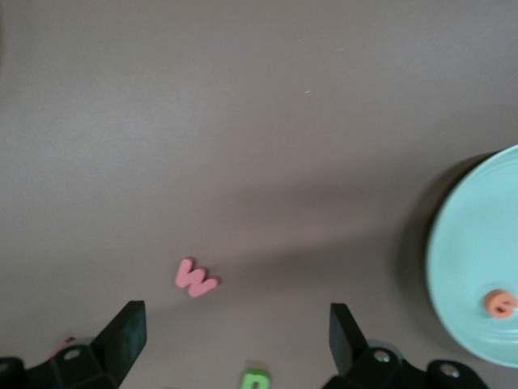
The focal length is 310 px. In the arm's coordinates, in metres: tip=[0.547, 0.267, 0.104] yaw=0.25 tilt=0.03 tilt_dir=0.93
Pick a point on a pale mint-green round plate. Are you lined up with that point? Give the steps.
Pale mint-green round plate: at (472, 255)
Spot straight below the gripper: (244, 252)
Gap right in the picture ≈ 0.203 m
Gap up in the picture ≈ -0.008 m
Picture right, in the arm's axes = (cos(yaw), sin(yaw)) = (cos(0.25), sin(0.25)) = (0.969, 0.247)
Picture up, in the arm's axes = (-sin(yaw), cos(yaw)) = (-0.247, 0.969)
Move = gap right · picture right + gap up · picture up = 0.203 · (0.969, 0.247) + (-0.008) · (-0.247, 0.969) = (0.199, 0.042) m
Target = tip + move = (0.547, 0.267) + (0.199, 0.042) = (0.746, 0.309) m
Length of the move = √(0.199² + 0.042²) = 0.203 m
Lined up (within 0.02 m)? 0.203 ≥ 0.02, so no
